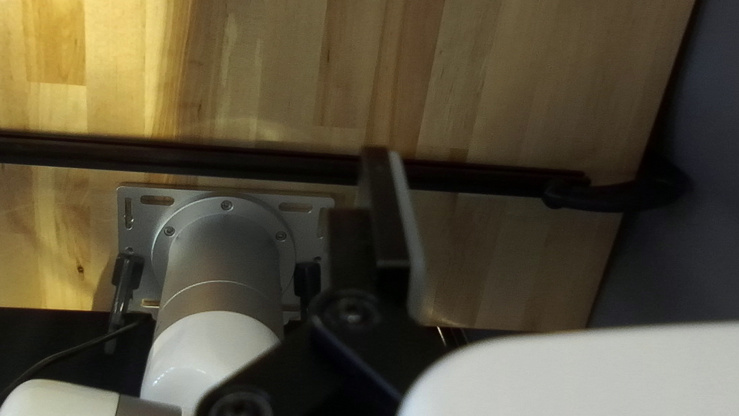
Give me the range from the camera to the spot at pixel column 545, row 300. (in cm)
71.9
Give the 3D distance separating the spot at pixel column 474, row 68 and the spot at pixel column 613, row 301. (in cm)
27.0
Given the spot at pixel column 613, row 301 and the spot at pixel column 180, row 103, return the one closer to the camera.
spot at pixel column 180, row 103
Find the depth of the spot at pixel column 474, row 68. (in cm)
59.9
